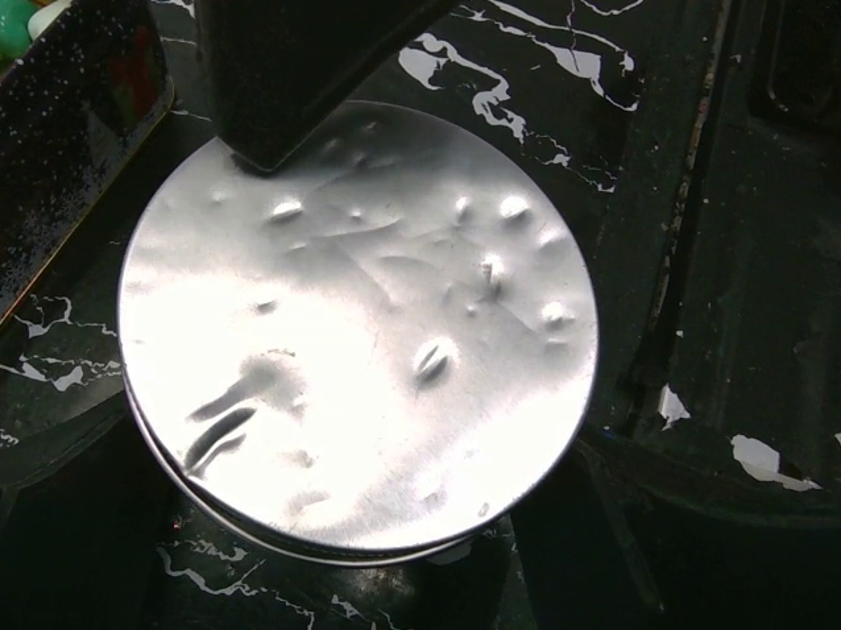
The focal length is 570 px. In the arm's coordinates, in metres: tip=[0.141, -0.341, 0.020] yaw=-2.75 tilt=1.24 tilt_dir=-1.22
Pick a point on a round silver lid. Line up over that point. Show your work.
Round silver lid: pixel (357, 310)
Going straight down, the gripper lands at: (336, 389)
Offset right in the image ≈ -0.003 m
Offset up in the image ≈ -0.001 m
Image right, in the arm's axes = (cos(yaw), sin(yaw)) = (cos(-2.75), sin(-2.75)) = (-0.924, -0.382)
Image up, in the arm's axes = (-sin(yaw), cos(yaw)) = (0.382, -0.924)
Move = offset right × image right + offset up × image up = -0.003 × (-0.924, -0.382) + (-0.001) × (0.382, -0.924) = (0.002, 0.002) m
Goal = tip + move = (0.141, -0.341) + (0.002, 0.002) = (0.143, -0.339) m
Distance to move = √(0.002² + 0.002²) = 0.003 m
Lined up to begin with (within 0.02 m)? 0.003 < 0.02, so yes
